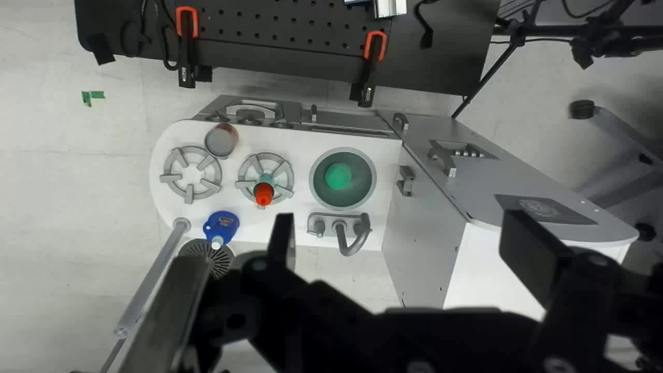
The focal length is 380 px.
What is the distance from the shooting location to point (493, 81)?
1.33 meters

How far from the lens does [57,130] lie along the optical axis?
131.9 centimetres

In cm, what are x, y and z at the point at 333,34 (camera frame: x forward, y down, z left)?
(66.8, -26.9, -0.2)

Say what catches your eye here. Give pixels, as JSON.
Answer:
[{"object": "faucet", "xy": [352, 251]}]

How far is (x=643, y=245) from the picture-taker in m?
1.57

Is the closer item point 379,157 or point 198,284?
point 198,284

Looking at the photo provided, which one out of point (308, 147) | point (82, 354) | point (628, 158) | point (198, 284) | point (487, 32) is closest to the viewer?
point (198, 284)

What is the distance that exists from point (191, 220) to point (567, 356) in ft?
3.19

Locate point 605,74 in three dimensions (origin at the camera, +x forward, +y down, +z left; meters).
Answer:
(1.343, -0.401, -0.962)

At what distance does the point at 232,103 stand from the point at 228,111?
67 millimetres

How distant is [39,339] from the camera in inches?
65.79

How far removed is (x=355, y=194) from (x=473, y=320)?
857 millimetres

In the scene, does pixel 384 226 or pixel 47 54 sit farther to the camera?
pixel 47 54

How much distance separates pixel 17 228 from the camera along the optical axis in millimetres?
1453

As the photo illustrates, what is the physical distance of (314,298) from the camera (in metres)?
0.09

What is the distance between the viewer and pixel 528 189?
721mm

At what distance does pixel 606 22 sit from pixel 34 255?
192.5 cm

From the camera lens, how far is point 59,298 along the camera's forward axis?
159.4 cm
